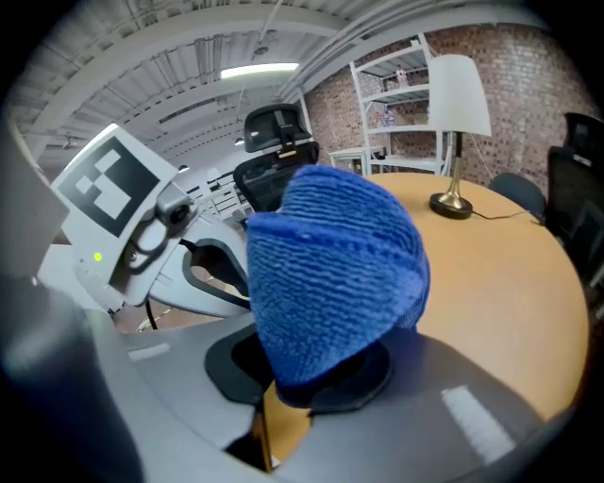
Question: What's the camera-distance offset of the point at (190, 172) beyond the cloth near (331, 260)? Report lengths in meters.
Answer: Roughly 3.719 metres.

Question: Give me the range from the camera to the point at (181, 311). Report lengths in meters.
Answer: Roughly 1.179 metres.

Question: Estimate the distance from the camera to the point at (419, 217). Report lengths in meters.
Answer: Roughly 0.304 metres.

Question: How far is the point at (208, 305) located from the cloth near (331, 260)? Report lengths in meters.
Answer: Roughly 0.110 metres.

